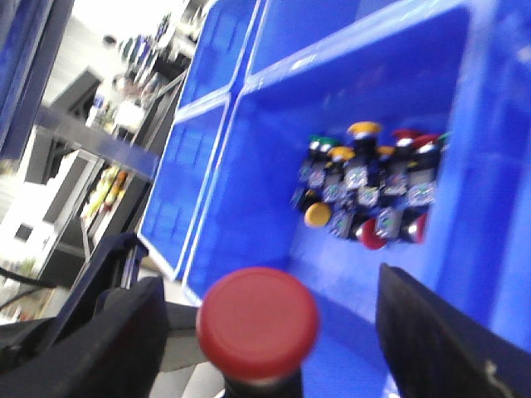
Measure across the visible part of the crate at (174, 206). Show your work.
Actual size ≈ 32.1 cm
Opposite edges: (157, 263), (204, 104)
Size in pixels = sqrt((204 - 157)^2 + (263 - 104)^2) = 166 px
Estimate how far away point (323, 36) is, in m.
0.675
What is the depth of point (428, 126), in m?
0.484
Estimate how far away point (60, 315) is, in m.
0.183
